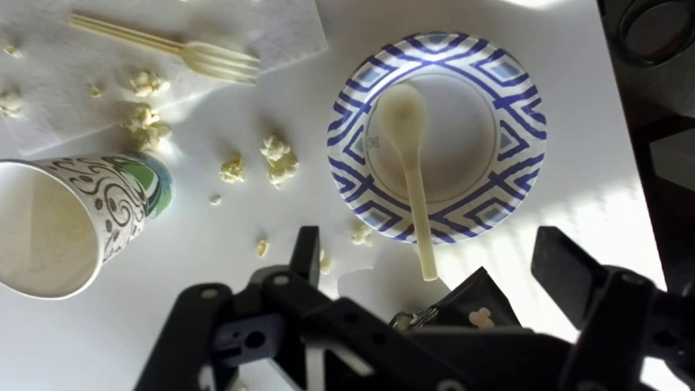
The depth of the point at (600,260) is 32.3 cm.
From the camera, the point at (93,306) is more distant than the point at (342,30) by 9.5 cm.
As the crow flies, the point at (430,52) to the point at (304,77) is 9.6 cm.
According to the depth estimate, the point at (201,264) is 35.9 cm from the camera.
